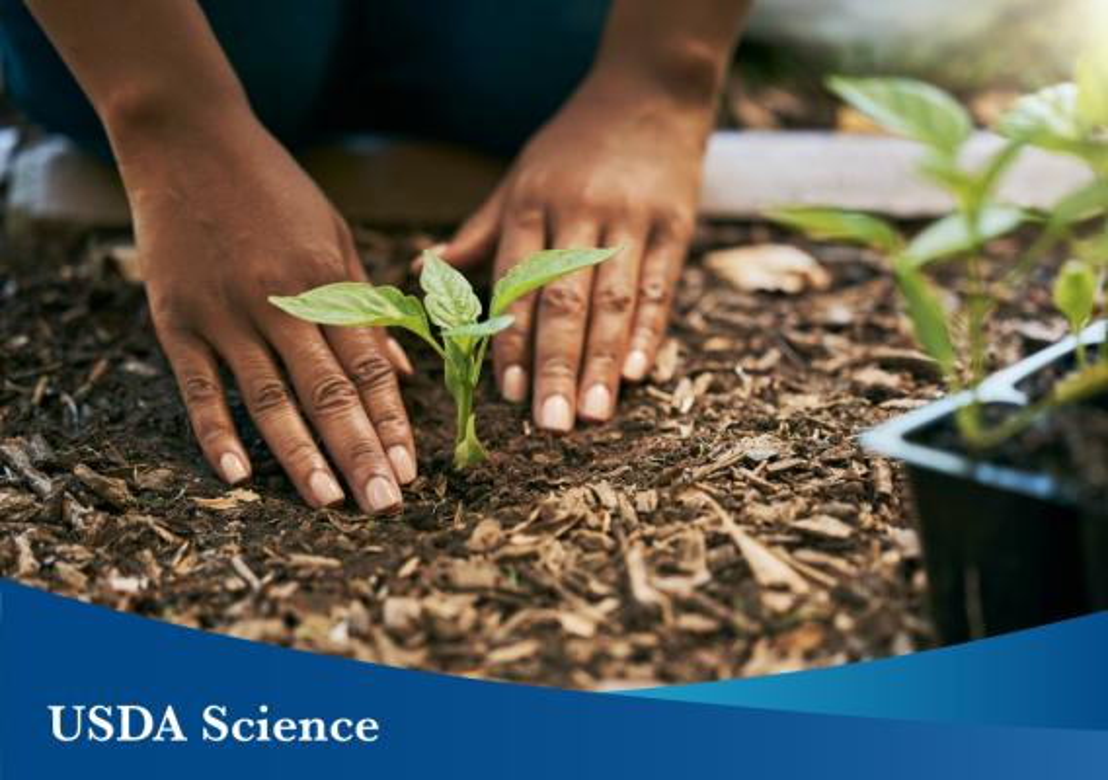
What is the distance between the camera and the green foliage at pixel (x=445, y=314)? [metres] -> The green foliage at pixel (x=445, y=314) sits about 0.781 m away.
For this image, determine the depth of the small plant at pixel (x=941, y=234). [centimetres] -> It's about 65.3 cm away.
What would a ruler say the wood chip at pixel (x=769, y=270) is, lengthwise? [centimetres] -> It's about 6.7 cm long.
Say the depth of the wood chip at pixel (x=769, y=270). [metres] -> I'd say 1.034 m.
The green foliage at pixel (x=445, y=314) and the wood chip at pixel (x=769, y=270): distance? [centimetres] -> I'd say 30.1 cm.
